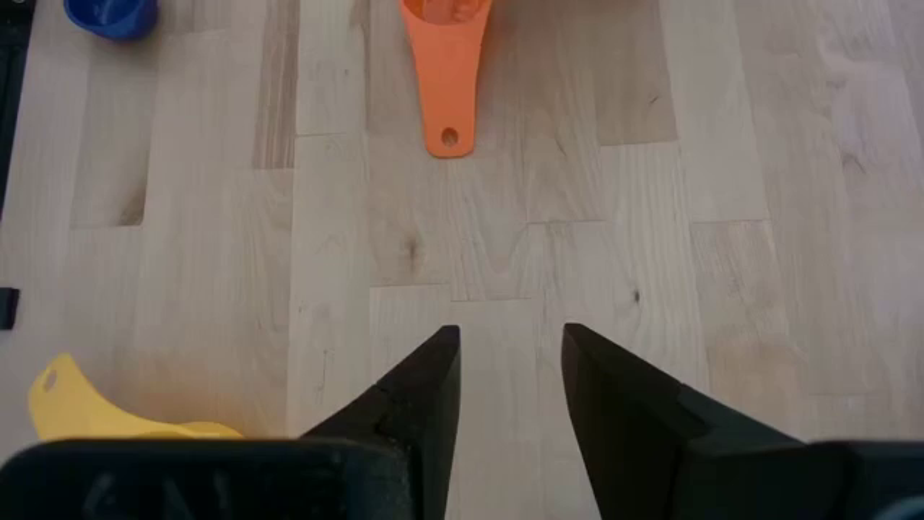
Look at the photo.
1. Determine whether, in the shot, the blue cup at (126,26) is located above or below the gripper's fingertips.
above
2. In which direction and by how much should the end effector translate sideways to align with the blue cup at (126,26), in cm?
left: 21.8
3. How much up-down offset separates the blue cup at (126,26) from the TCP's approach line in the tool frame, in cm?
up: 9.2
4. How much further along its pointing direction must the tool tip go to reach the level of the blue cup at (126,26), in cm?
21.9
